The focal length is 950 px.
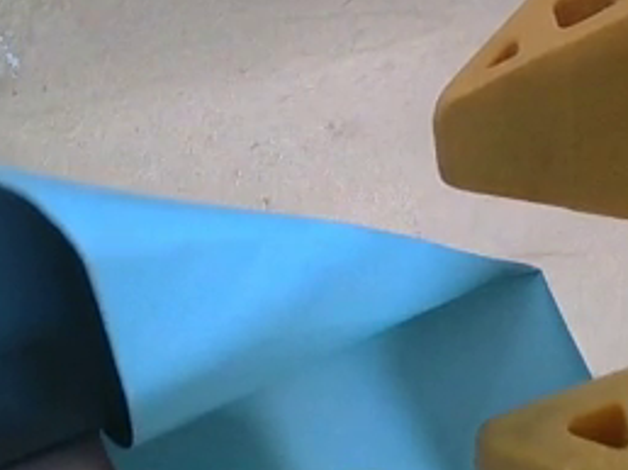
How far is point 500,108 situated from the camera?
13.9 centimetres

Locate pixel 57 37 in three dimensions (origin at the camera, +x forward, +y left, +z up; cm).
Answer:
(25.7, 7.0, 5.4)

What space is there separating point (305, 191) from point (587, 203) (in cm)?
13.9

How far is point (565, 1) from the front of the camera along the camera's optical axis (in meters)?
0.143

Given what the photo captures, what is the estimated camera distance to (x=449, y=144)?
0.470 ft

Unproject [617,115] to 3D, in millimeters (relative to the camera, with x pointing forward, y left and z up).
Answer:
(140, -45, 18)

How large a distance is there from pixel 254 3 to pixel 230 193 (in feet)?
0.203

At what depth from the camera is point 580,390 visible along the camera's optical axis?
9.3 centimetres

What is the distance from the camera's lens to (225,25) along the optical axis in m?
0.281

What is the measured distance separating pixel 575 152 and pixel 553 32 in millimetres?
19

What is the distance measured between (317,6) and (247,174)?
0.063 metres

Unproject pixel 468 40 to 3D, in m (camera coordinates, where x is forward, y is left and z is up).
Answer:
(0.323, -0.053, 0.067)

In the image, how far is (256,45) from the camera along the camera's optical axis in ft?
0.934

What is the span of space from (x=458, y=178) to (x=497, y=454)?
0.061m

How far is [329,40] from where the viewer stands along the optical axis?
11.70 inches

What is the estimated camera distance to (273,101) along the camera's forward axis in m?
0.283

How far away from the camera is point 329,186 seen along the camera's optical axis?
11.23 inches
